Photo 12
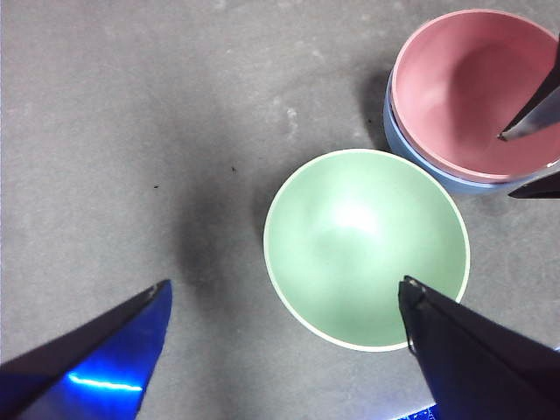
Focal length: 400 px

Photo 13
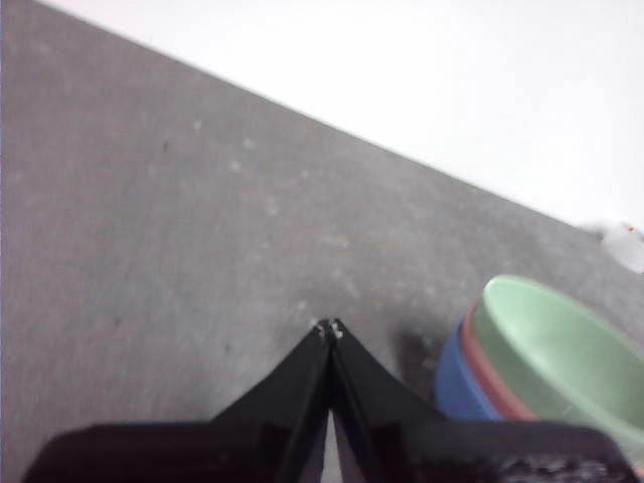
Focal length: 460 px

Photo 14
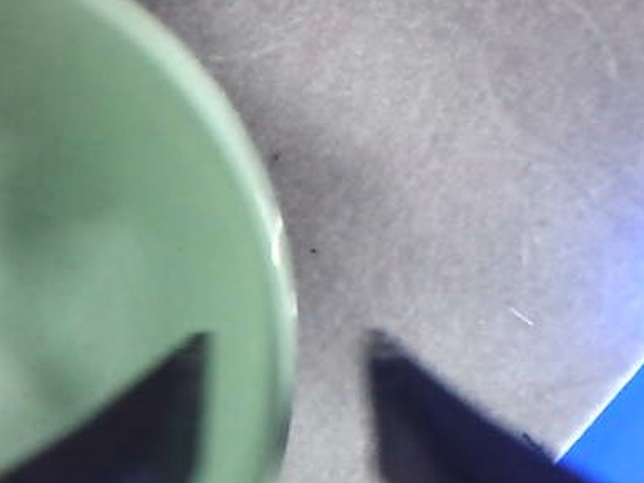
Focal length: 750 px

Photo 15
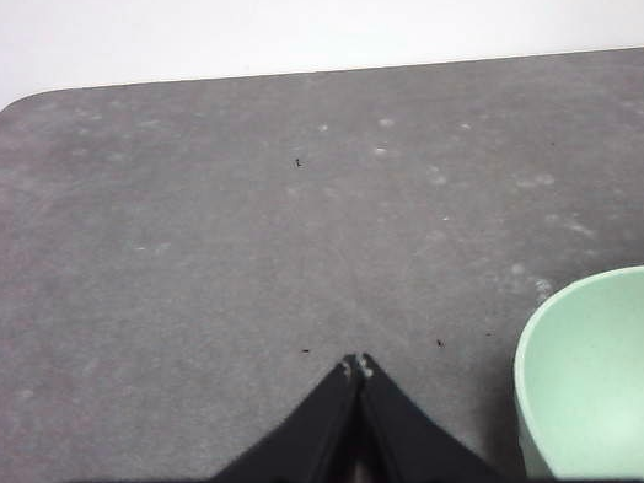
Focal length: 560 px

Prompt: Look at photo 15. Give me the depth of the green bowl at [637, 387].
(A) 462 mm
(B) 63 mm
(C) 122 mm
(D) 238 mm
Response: D

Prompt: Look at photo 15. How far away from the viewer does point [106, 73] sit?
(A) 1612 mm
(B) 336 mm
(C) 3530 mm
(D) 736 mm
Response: D

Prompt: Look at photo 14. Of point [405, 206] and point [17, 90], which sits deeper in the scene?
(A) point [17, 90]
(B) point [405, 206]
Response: B

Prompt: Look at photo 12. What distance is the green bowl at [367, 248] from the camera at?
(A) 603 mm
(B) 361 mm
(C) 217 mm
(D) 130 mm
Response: B

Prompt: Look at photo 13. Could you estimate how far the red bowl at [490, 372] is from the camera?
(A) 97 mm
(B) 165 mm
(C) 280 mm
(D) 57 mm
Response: C

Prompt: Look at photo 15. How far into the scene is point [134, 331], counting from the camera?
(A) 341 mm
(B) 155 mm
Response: A

